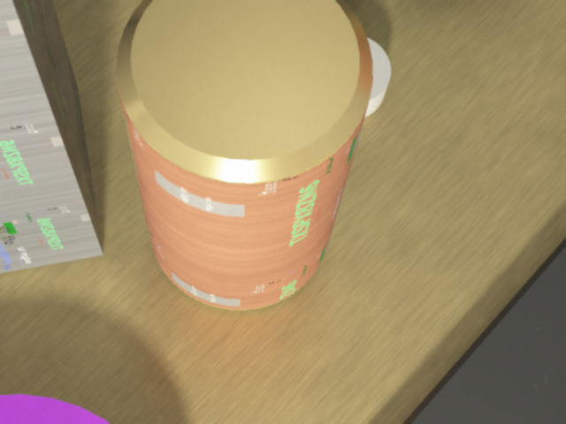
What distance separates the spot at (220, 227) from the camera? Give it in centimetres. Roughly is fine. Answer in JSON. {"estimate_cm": 27}
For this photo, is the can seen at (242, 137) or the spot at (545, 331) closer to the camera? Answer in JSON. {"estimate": "can seen at (242, 137)"}
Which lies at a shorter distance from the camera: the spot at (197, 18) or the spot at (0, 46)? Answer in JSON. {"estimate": "spot at (0, 46)"}
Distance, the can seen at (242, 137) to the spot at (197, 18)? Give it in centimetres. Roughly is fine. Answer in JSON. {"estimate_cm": 4}
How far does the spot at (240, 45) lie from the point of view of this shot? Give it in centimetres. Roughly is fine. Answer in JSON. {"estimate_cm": 25}
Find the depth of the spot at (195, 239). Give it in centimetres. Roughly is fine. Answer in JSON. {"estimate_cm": 29}
